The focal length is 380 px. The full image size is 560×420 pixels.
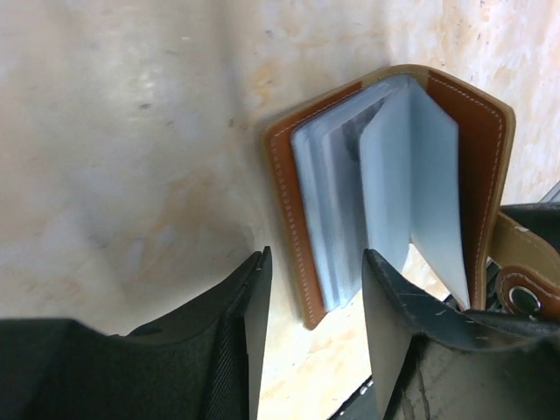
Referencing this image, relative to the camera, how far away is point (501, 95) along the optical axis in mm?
260

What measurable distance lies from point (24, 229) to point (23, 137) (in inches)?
0.90

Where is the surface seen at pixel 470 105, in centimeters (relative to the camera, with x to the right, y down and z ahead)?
(7.1, -3.9, 13.4)

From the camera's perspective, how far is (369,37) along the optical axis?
156 mm

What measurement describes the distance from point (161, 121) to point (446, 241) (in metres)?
0.12

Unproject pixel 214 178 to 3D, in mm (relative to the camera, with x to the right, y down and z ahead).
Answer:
(-22, -10, 130)

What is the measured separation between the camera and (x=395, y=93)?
0.15 m

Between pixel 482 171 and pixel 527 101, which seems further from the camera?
pixel 527 101

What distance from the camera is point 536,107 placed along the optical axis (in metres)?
0.32

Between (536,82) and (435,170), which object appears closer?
(435,170)

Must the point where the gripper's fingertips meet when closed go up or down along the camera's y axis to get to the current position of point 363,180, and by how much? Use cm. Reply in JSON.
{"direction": "up", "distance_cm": 3.1}

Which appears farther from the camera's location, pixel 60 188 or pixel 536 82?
pixel 536 82

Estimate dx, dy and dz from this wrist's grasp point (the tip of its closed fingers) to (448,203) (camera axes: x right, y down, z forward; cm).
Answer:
(5.7, -2.2, 0.5)

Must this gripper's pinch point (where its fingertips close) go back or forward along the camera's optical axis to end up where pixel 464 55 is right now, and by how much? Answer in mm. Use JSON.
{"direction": "forward", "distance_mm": 60}

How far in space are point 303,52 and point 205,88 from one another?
4.2cm

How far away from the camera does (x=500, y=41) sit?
232 millimetres

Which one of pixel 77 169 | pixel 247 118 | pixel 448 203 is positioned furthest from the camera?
pixel 448 203

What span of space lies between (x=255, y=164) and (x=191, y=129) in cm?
2.8

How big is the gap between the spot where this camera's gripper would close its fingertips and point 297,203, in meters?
0.02

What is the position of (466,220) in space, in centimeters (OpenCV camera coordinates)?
(7.9, 0.4, 15.3)

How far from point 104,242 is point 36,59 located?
0.05 meters

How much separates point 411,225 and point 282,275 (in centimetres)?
7.0

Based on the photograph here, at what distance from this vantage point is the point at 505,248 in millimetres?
146

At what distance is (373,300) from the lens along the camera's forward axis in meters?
0.11

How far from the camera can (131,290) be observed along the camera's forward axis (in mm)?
123

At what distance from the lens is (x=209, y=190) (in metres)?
0.13

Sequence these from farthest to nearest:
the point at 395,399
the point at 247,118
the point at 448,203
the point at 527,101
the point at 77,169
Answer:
the point at 527,101 > the point at 448,203 > the point at 247,118 > the point at 77,169 > the point at 395,399
